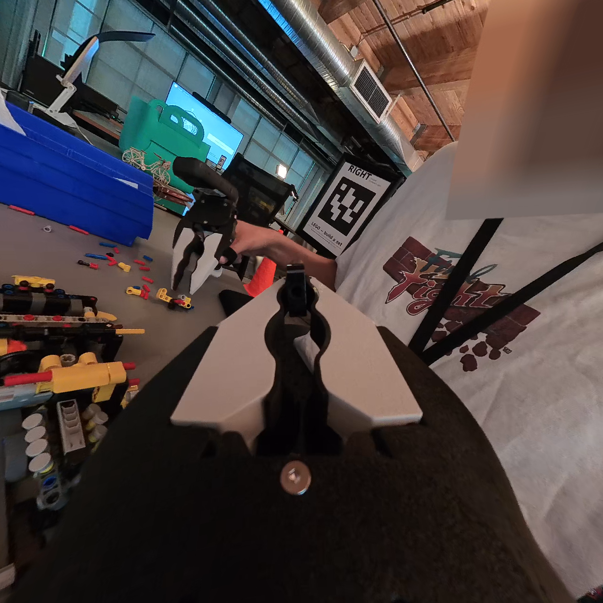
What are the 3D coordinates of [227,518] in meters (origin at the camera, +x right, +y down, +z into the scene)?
(-0.013, 0.038, 0.044)

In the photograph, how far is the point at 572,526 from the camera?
0.540 ft

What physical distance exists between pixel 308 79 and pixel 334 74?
1963 mm

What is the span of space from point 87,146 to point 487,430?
0.75m

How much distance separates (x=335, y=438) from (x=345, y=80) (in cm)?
423.1

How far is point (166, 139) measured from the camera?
111.6cm

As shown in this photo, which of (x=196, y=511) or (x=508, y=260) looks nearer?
(x=196, y=511)

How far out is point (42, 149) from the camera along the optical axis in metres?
0.33

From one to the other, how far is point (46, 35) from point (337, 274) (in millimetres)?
7596

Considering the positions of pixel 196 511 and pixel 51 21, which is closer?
pixel 196 511

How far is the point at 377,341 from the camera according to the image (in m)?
0.09

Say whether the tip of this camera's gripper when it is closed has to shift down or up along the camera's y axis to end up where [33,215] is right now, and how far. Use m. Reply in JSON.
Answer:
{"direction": "up", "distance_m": 0.110}

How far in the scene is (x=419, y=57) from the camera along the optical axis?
3.31 meters

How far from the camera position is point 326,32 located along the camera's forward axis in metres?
2.90

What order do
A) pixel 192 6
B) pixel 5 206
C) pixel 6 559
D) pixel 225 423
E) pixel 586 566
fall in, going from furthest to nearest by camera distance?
pixel 192 6, pixel 5 206, pixel 586 566, pixel 6 559, pixel 225 423

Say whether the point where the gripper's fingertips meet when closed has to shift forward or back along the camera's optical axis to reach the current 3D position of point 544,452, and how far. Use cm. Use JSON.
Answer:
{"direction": "forward", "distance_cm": 2.1}

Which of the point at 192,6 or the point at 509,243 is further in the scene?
the point at 192,6

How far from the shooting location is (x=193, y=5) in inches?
167.42

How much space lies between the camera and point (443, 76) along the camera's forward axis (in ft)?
9.86

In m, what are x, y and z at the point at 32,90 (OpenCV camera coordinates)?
(-3.580, -2.804, 3.364)

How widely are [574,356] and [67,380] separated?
0.32 meters

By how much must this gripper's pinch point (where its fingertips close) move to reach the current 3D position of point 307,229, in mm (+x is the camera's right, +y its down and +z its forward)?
(21, -243, 754)

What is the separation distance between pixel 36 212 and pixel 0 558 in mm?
438

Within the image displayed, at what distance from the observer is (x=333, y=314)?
0.10m

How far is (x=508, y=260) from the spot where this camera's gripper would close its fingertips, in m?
0.20

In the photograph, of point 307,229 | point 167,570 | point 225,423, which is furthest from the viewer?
point 307,229

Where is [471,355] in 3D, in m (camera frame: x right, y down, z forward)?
(0.148, 0.047, 0.220)
